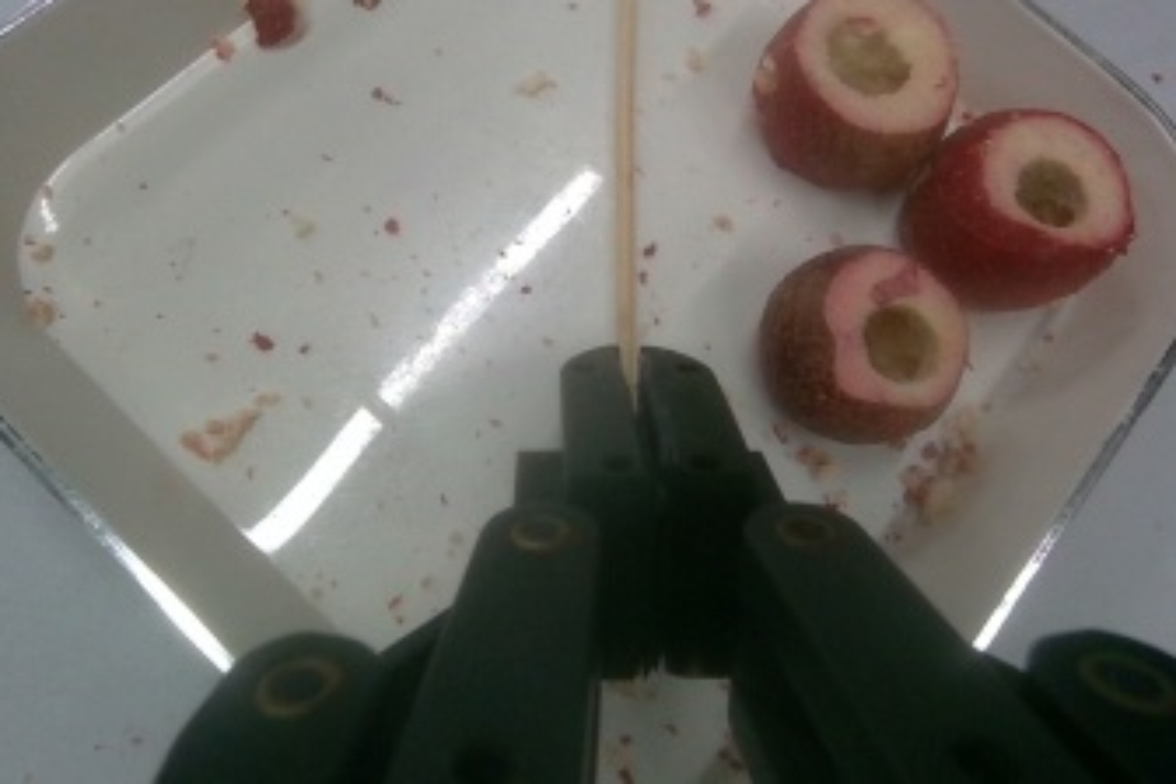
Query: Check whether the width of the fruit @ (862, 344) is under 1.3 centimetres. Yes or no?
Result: no
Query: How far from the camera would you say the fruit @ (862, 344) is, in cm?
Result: around 10.2 centimetres
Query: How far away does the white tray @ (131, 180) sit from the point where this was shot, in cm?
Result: around 11.5 centimetres
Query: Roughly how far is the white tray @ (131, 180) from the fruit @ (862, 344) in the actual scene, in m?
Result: around 0.110 metres
